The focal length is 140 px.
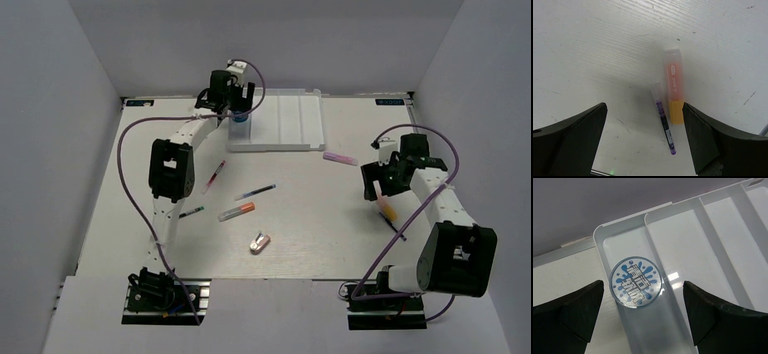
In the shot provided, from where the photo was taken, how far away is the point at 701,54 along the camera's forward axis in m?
0.198

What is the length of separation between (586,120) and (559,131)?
27 mm

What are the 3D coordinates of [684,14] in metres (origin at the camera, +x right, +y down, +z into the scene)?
(0.043, -0.095, 0.179)

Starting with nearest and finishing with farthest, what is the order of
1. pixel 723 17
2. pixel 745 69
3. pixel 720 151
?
pixel 720 151, pixel 723 17, pixel 745 69

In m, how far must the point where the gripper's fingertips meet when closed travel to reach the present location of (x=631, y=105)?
0.090

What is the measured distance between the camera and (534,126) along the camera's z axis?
0.870 ft

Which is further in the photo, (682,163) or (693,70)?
(682,163)

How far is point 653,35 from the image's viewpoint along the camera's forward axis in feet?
0.627

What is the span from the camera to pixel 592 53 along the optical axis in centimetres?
20.5

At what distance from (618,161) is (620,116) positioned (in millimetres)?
111

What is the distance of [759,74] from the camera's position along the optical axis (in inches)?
8.05

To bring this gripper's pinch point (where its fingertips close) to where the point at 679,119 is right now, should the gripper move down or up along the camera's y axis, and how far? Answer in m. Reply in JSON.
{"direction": "down", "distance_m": 0.029}

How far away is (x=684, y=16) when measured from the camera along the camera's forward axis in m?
0.180

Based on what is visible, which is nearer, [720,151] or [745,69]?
[720,151]

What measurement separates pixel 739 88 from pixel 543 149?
0.780 ft

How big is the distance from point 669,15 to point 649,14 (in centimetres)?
2.5

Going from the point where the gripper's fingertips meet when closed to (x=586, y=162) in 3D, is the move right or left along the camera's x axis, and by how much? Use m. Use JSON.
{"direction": "left", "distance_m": 0.041}

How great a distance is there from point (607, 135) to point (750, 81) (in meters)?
0.252

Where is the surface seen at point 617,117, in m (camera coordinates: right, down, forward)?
(-0.056, 0.046, 0.246)

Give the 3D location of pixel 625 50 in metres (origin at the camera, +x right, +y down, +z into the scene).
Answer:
(-0.035, -0.056, 0.201)

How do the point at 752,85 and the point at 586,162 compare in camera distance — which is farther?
the point at 752,85

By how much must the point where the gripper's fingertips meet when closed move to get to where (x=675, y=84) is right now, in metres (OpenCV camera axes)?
(0.042, -0.025, 0.056)

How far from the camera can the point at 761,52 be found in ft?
0.630

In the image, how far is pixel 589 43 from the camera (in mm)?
200

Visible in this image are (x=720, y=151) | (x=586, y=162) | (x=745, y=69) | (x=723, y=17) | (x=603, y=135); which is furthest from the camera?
(x=603, y=135)

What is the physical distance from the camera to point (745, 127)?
24.1cm

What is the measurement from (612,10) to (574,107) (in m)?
0.167
